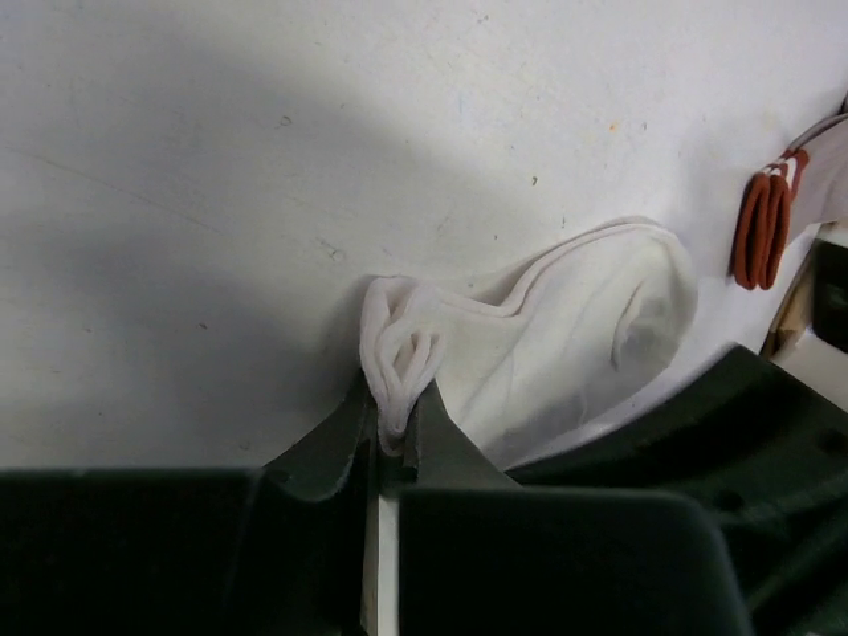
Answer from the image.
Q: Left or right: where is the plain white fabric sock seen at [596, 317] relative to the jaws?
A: Right
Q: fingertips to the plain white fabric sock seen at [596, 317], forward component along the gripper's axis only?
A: 0.064 m
